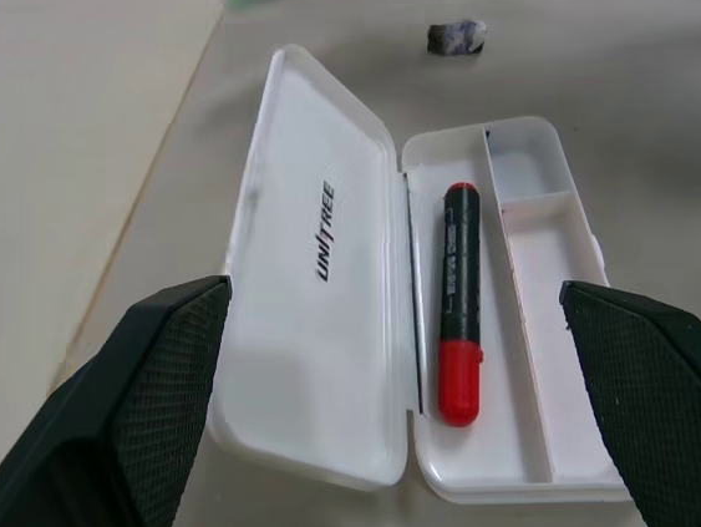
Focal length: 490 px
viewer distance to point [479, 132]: 27.7 cm.
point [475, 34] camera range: 34.3 cm.
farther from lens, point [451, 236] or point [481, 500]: Point [451, 236].
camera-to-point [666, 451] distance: 6.7 cm.
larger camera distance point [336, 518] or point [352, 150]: Point [352, 150].
